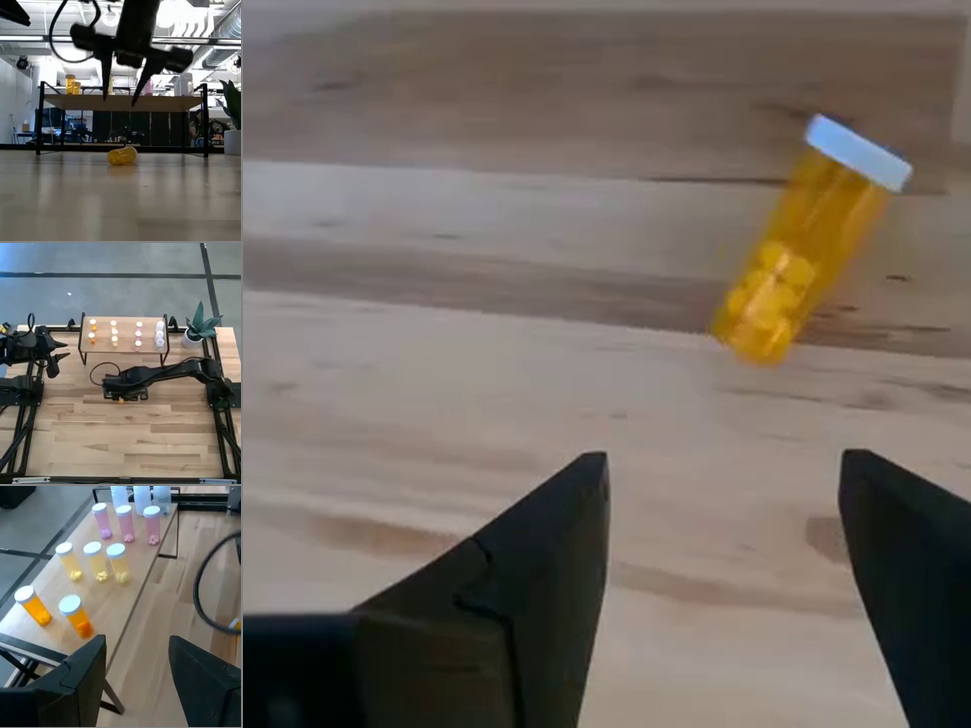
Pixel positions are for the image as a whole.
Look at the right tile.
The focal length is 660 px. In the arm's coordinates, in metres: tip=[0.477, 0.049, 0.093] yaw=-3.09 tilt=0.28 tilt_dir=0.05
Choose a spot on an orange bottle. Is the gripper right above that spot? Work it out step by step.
Orange bottle: pixel (808, 240)
Spot straight below the gripper: (791, 332)
Error right in the image ≈ 0.002 m
Error up in the image ≈ 0.026 m
Image right, in the arm's axes = (cos(yaw), sin(yaw)) = (cos(-3.09), sin(-3.09)) = (-0.999, -0.052)
Image up, in the arm's axes = (-sin(yaw), cos(yaw)) = (0.052, -0.999)
Move = error right × image right + error up × image up = 0.002 × (-0.999, -0.052) + 0.026 × (0.052, -0.999) = (-0.001, -0.026) m
Target = tip + move = (0.477, 0.049) + (-0.001, -0.026) = (0.476, 0.023) m
Distance to move = √((-0.001)² + (-0.026)²) = 0.026 m
Lined up (within 0.02 m)? 0.026 ≥ 0.02, so no
